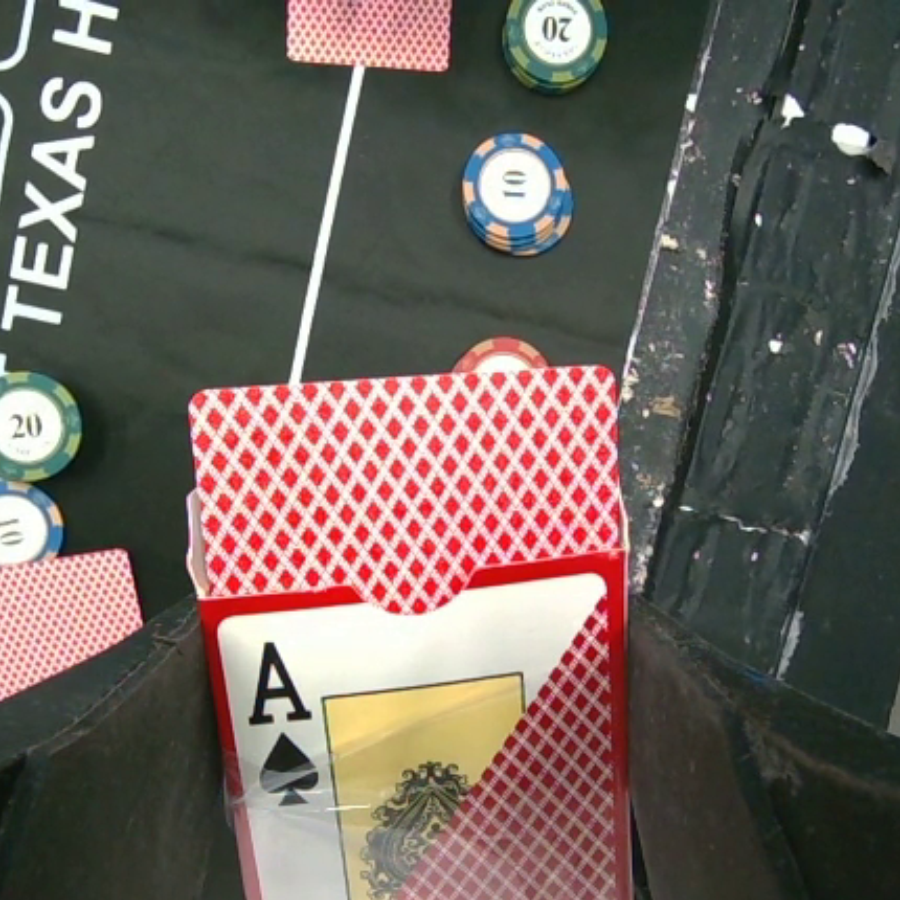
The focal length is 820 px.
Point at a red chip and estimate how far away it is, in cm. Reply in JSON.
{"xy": [505, 354], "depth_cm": 32.5}
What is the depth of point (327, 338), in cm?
32.9
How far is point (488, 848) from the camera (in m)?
0.131
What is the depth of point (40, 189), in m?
0.315
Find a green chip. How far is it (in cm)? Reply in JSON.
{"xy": [21, 430], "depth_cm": 30.0}
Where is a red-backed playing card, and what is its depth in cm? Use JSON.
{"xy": [348, 32], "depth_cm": 31.8}
